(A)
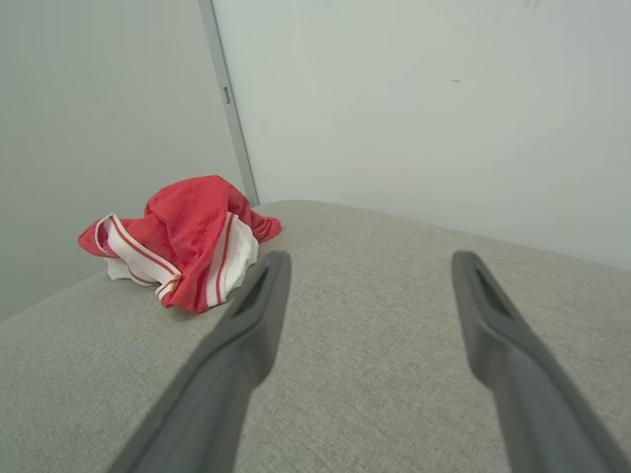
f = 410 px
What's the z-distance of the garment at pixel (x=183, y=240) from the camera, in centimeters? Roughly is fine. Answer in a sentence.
It's roughly 43 centimeters from the lens.

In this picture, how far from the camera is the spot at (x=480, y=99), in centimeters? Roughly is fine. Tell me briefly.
About 56 centimeters.

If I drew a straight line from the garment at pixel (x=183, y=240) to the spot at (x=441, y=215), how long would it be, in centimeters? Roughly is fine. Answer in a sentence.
The distance is about 43 centimeters.

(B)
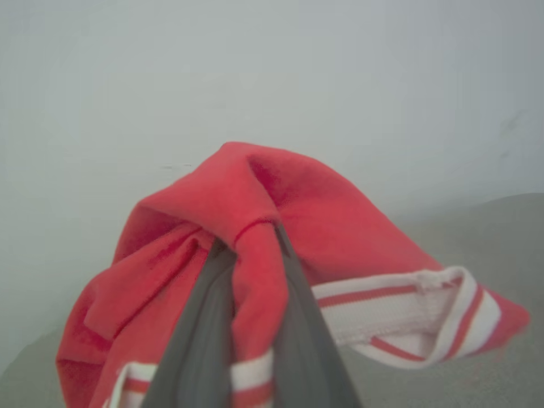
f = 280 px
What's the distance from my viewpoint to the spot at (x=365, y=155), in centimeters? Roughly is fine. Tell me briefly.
Estimated at 57 centimeters.

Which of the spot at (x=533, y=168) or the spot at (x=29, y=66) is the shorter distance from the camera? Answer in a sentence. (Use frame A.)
Pretty sure it's the spot at (x=533, y=168).

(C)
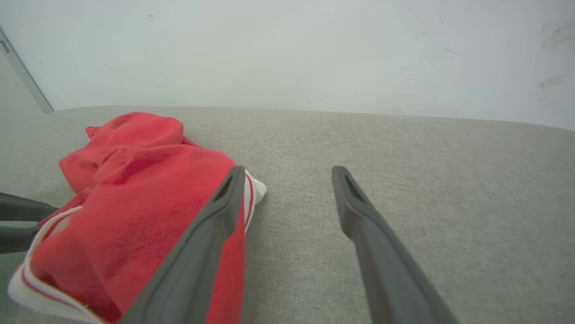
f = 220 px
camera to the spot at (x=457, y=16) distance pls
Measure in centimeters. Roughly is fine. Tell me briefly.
Close to 38 centimeters.

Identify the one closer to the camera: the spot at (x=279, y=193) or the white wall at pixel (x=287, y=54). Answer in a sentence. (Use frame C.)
The spot at (x=279, y=193) is the nearer one.

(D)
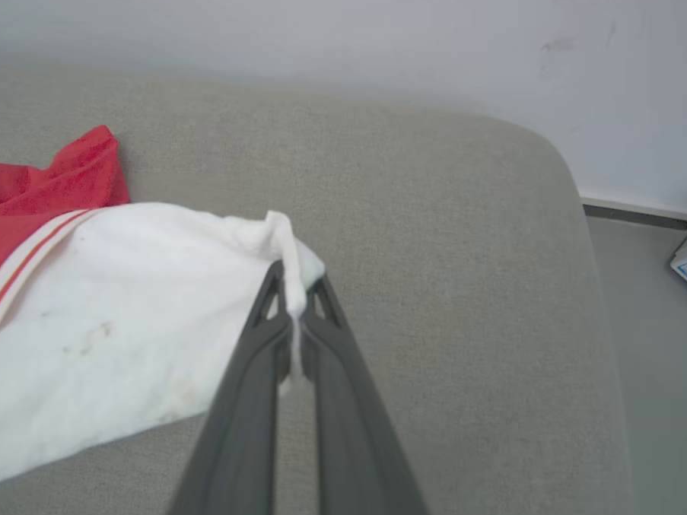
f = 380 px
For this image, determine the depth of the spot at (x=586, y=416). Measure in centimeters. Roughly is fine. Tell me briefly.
34 centimeters or so.

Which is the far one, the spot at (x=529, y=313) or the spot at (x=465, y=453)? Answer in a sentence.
The spot at (x=529, y=313) is deeper.

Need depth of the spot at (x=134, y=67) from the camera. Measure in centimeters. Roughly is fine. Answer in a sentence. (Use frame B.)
The spot at (x=134, y=67) sits about 40 centimeters away.

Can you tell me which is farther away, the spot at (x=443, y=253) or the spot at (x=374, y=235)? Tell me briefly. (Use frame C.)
Farther: the spot at (x=443, y=253)

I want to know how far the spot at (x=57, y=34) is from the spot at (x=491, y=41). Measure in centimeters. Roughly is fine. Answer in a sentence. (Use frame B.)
My estimate is 73 centimeters.

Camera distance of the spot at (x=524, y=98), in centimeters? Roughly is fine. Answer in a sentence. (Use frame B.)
The camera is 59 centimeters from the spot at (x=524, y=98).

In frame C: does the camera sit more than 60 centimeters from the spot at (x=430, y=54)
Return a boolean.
False

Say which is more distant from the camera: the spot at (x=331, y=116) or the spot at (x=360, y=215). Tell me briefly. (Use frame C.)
The spot at (x=331, y=116), I'd say.

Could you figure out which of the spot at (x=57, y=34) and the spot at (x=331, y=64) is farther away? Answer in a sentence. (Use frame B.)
The spot at (x=331, y=64) lies farther out.

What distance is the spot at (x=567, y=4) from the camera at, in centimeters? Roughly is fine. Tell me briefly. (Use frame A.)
43 centimeters from the camera.

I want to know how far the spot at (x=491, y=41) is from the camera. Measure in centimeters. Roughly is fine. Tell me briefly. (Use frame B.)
Depth: 51 centimeters.

